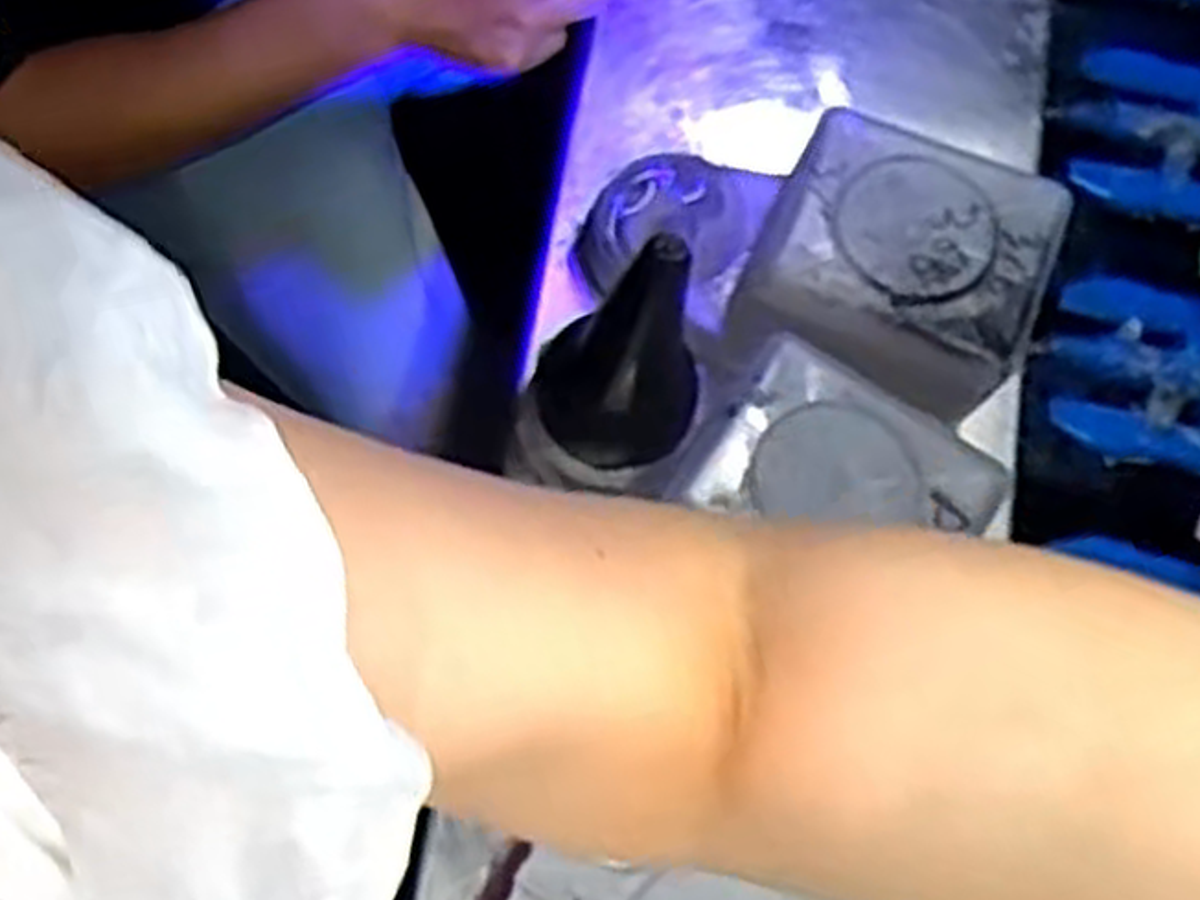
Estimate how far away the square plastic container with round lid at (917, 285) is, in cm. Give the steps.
Edges: (763, 225), (1036, 316)
True span ~ 12.7 cm
Span in the image = sqrt((1036 - 763)**2 + (316 - 225)**2) = 288 px
Focal length ~ 1390 px
Distance from the camera = focal length * true span / span in the image = 1390 * 12.7 / 288 = 61.3 cm
